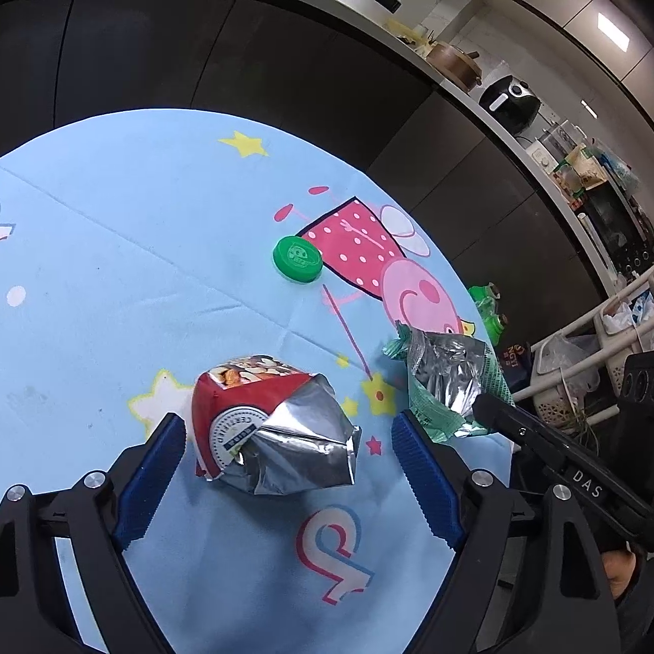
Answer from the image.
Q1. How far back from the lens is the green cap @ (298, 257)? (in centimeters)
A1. 21.4cm.

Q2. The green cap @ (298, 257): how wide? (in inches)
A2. 1.4in.

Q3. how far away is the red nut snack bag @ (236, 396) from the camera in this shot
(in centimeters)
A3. 12.1cm.

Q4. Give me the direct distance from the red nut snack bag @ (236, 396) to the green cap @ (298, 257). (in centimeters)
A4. 12.6cm.

